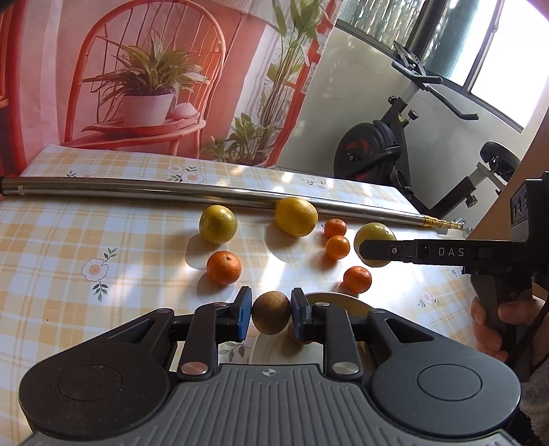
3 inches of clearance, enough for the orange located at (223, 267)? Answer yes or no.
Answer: yes
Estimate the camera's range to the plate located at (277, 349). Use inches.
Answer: approx. 9 inches
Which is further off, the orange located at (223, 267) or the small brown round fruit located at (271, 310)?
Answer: the orange
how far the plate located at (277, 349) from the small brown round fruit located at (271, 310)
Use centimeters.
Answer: approx. 12 centimeters
